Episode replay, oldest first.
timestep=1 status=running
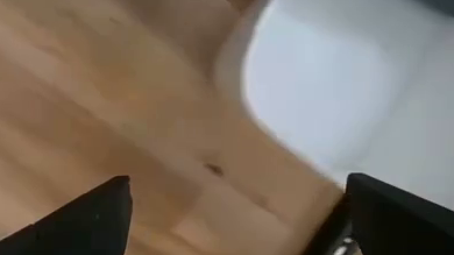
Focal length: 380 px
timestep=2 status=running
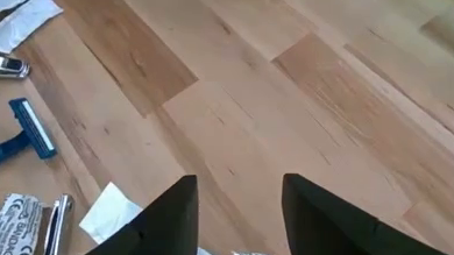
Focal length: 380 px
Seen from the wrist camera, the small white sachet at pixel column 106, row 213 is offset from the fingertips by 7 cm to the left.
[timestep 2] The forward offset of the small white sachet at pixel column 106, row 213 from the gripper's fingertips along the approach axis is 7 cm.
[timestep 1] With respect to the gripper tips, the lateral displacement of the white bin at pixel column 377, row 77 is 10 cm to the right.
